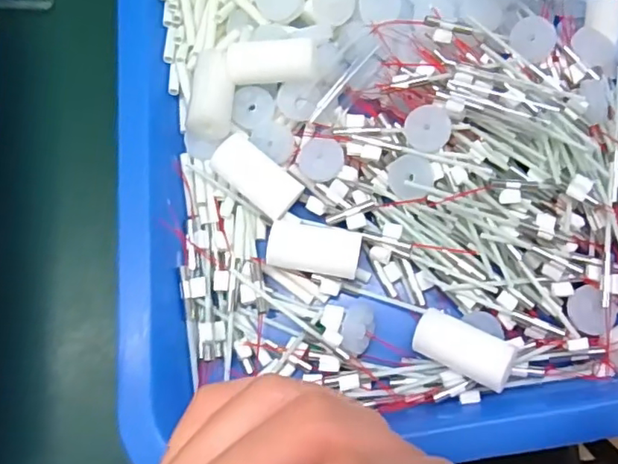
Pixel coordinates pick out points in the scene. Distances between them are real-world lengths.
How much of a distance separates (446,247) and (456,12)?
0.119m

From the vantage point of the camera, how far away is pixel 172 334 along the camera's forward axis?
0.829ft

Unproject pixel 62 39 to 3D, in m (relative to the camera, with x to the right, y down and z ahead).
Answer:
(-0.130, -0.104, 0.316)

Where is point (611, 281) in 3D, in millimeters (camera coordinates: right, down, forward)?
(130, 21, 232)

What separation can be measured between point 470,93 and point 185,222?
0.143m

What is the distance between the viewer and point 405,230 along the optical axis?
258mm

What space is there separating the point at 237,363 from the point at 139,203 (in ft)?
0.263

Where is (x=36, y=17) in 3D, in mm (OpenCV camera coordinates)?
(-141, -114, 312)

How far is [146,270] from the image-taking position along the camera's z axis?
24.6 centimetres

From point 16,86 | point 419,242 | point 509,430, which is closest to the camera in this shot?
point 509,430

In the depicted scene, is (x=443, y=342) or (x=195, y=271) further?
(x=195, y=271)

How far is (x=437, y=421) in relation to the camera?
0.785 feet

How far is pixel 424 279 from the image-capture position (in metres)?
0.259

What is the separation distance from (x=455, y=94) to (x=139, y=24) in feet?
0.506

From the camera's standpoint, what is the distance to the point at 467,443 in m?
0.235

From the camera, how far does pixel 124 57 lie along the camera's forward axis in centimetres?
27.0

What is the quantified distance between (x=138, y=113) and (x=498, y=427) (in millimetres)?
205

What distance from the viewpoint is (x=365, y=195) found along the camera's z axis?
266mm

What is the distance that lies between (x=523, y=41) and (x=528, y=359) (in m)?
0.145

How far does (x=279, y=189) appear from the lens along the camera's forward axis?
0.861 ft

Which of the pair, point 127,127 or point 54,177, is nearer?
point 127,127

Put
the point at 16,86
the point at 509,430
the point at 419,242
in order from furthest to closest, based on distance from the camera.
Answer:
the point at 16,86
the point at 419,242
the point at 509,430

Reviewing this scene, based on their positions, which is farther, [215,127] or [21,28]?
[21,28]
